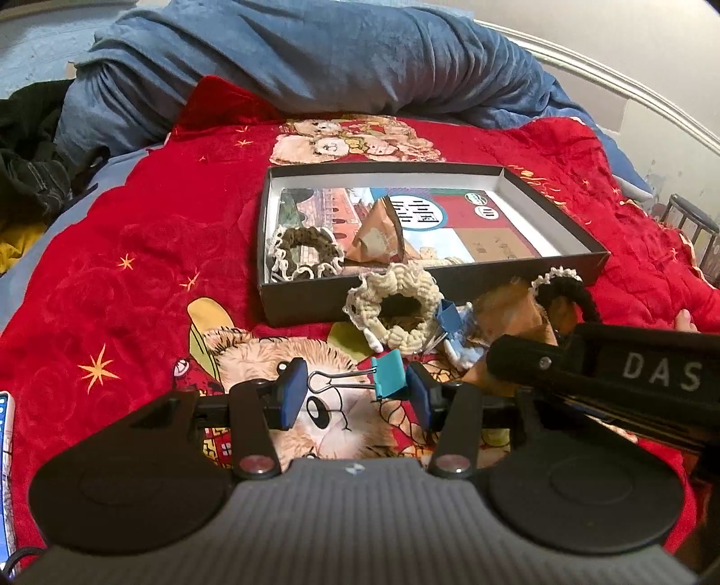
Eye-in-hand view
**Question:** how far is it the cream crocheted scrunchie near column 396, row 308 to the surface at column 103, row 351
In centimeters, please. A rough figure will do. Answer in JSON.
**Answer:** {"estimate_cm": 21}

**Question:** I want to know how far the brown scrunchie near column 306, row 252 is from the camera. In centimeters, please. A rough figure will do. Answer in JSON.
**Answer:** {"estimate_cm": 29}

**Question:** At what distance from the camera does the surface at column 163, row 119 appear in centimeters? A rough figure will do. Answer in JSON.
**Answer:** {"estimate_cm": 53}

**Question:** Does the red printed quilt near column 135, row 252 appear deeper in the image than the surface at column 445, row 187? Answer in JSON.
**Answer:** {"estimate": false}

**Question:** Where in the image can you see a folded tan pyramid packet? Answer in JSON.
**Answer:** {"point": [378, 232]}

